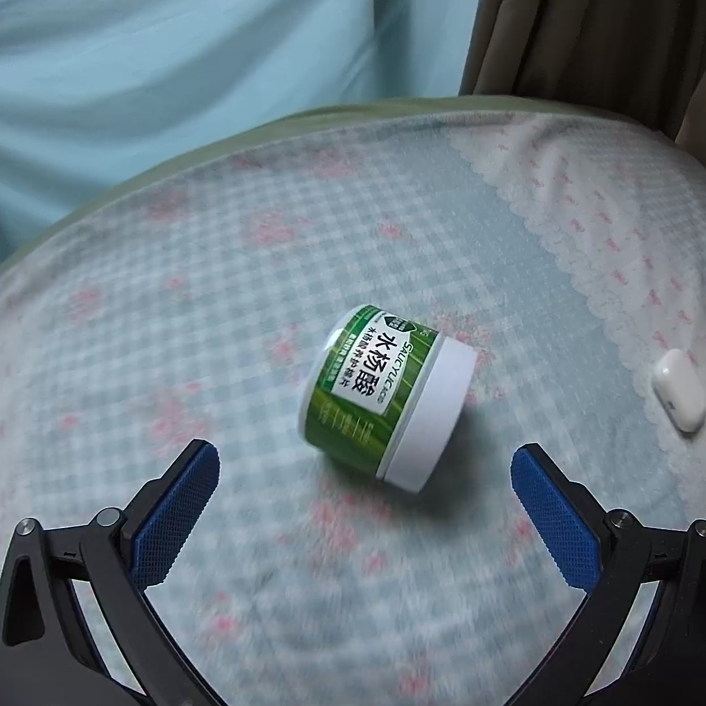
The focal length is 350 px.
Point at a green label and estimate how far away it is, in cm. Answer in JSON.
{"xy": [371, 370], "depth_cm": 12.3}
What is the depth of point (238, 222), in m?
0.253
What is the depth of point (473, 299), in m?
0.214
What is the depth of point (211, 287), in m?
0.224
